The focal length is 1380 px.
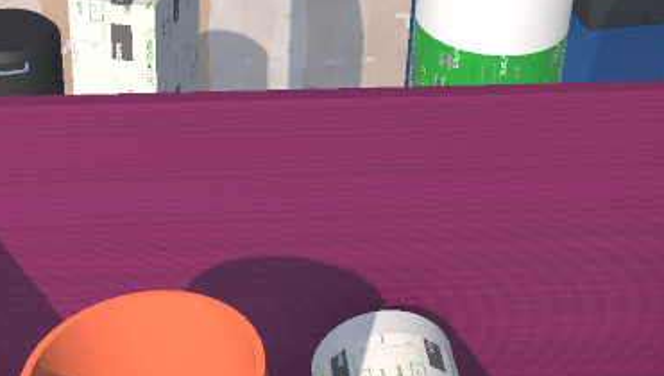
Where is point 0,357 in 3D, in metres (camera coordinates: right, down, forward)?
(-0.153, 0.078, 0.639)

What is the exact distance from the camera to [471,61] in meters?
0.66

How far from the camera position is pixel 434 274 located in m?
0.64

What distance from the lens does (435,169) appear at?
60.4cm

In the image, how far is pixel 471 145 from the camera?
0.60 m

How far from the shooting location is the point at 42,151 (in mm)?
575

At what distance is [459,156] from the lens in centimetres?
60.2

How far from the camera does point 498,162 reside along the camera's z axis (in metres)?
0.61

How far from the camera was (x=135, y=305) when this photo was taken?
0.48m

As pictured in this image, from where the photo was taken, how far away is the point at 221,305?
0.48 meters

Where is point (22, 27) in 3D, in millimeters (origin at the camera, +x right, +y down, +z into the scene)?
(-155, -80, 685)
